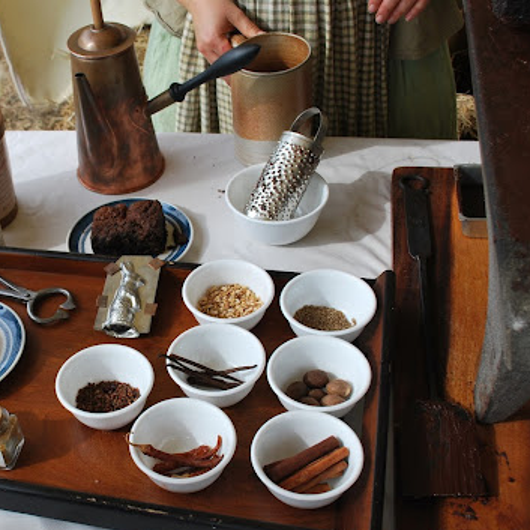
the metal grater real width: 48 mm
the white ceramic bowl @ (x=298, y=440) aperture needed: 99 mm
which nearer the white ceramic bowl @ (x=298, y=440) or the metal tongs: the white ceramic bowl
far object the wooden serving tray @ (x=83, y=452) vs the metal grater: the metal grater
